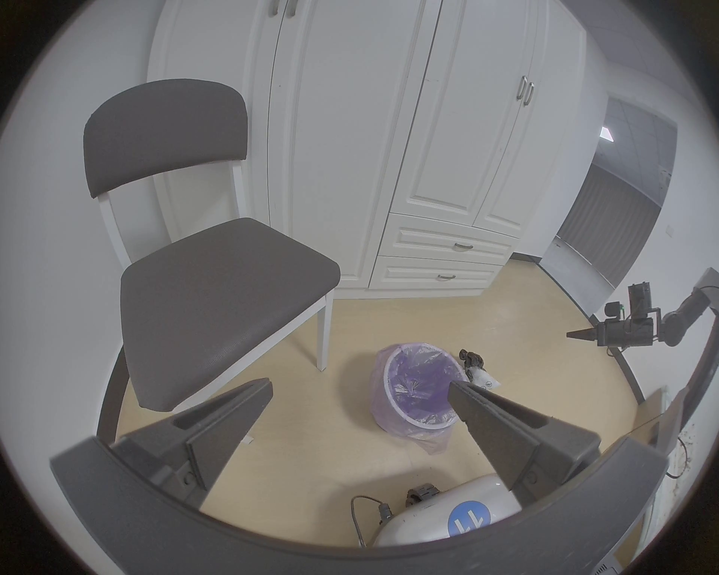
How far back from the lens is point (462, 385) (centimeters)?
8.0
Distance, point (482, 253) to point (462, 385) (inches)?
39.1
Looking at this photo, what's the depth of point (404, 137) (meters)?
0.480
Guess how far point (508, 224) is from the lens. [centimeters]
77.2
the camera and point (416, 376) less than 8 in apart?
No
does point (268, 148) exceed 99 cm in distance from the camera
No
